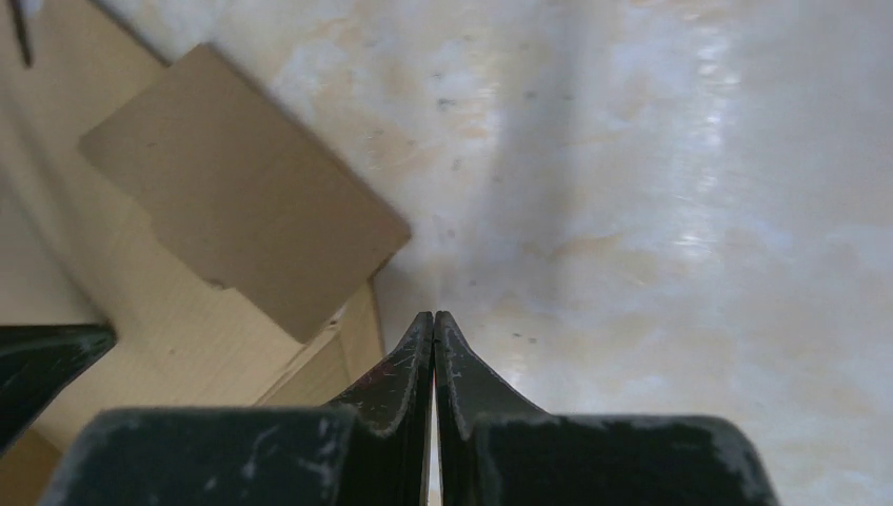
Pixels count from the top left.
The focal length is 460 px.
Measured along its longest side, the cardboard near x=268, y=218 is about 0.097 metres.
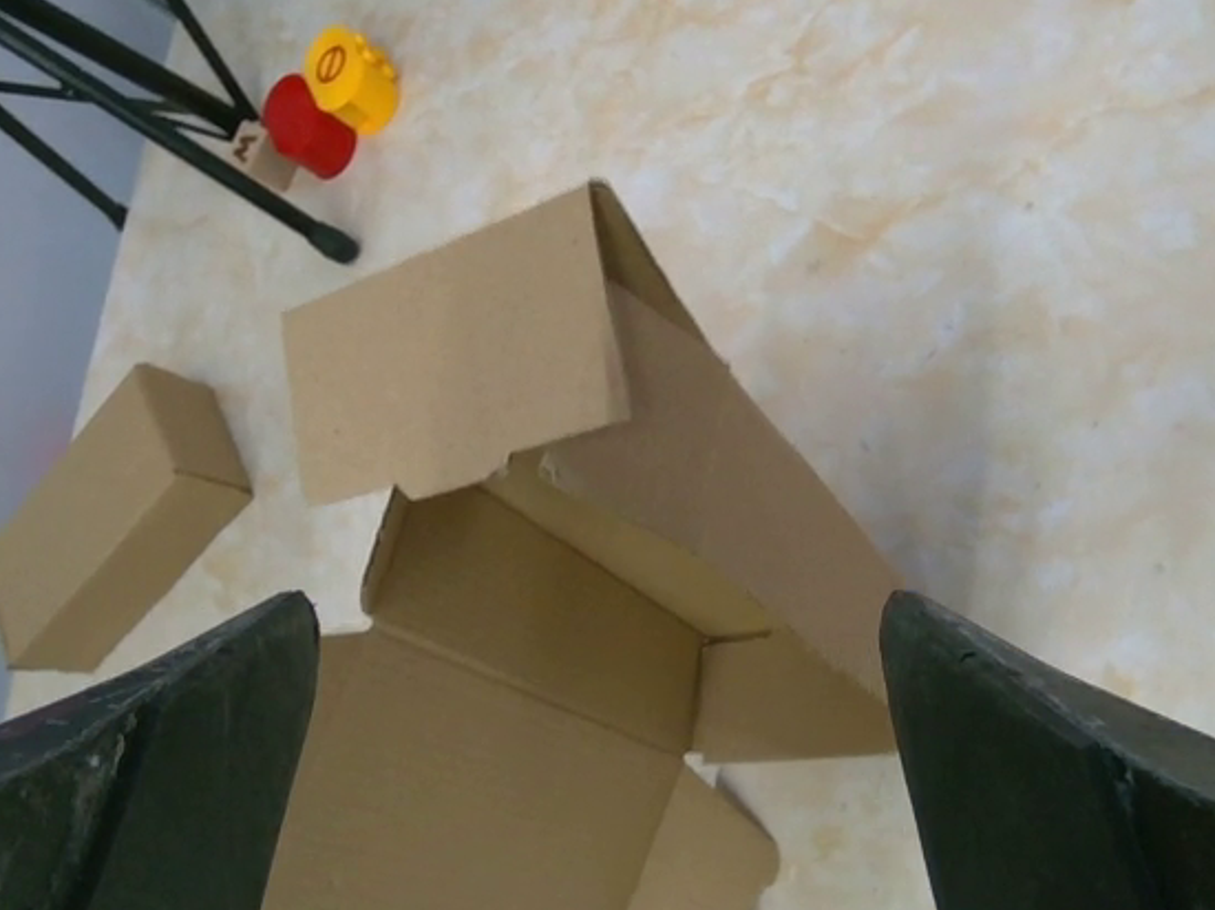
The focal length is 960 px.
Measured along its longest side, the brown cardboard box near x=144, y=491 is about 0.193 metres.
